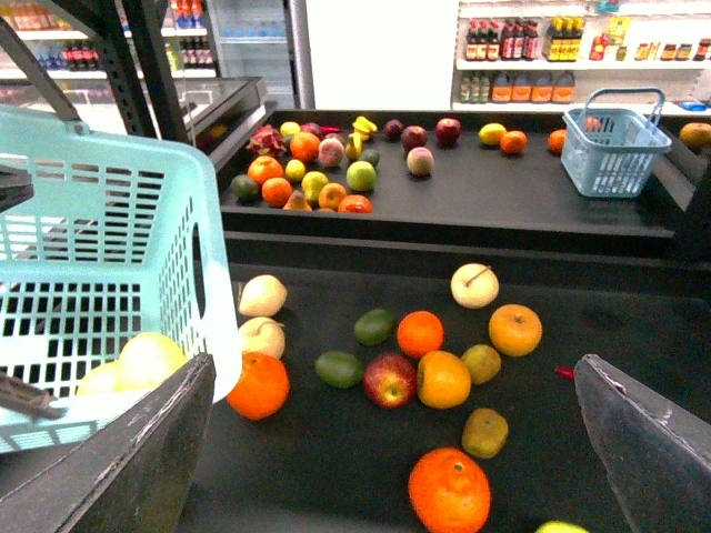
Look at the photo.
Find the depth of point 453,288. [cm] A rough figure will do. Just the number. 90
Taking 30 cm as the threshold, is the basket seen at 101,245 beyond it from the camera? Yep
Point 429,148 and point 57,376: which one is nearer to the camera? point 57,376
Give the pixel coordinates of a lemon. 491,133
